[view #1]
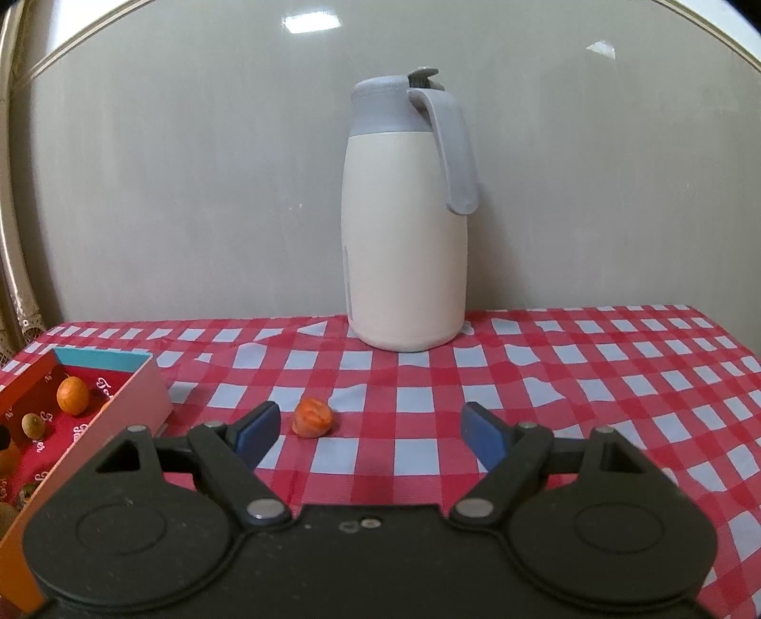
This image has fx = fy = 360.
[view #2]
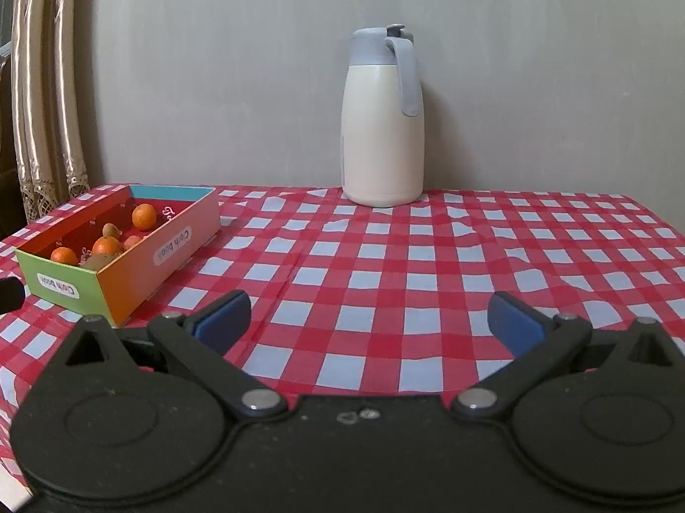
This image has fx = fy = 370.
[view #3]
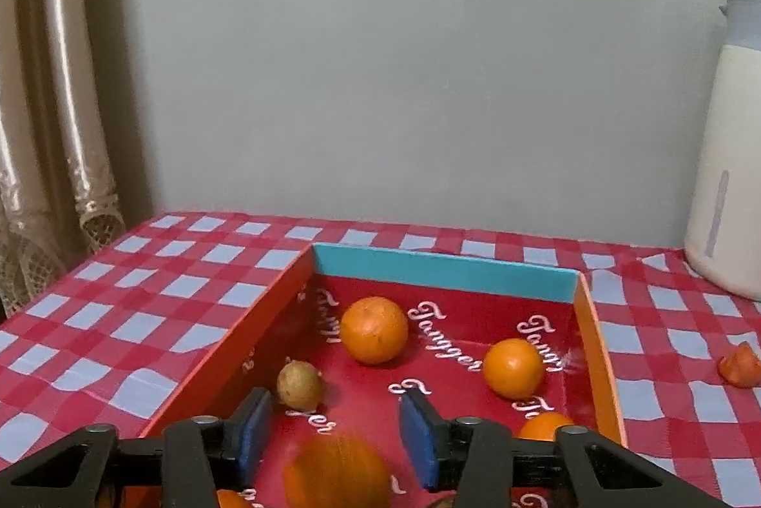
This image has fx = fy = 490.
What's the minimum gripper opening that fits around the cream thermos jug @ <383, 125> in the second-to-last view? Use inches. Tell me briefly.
4.7 inches or so.

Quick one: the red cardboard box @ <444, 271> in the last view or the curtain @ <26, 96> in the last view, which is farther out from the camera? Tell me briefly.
The farther one is the curtain.

